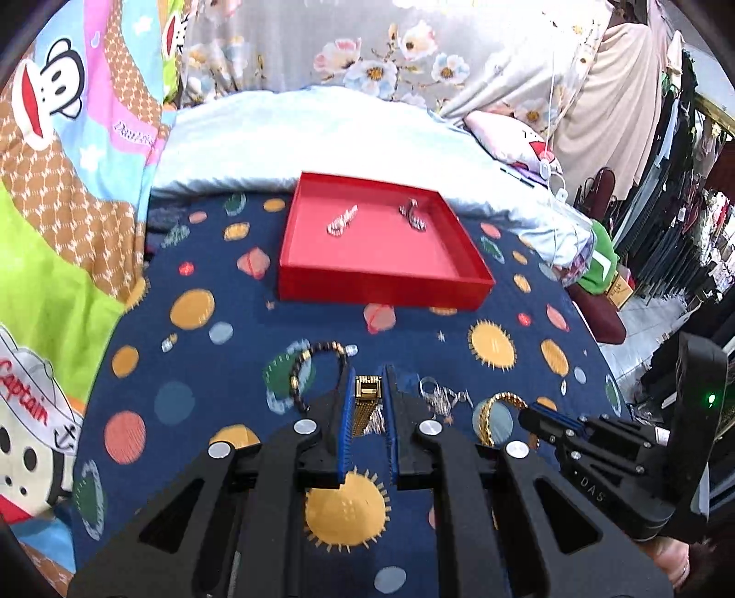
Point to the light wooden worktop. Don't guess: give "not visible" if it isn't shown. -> not visible
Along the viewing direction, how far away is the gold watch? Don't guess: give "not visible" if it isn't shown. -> roughly 11.5 cm
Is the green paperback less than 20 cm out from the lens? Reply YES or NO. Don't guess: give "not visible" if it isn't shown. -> not visible
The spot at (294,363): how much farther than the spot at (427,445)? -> roughly 17.4 cm
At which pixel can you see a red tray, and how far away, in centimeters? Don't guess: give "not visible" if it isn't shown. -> (381,288), 29.3 cm
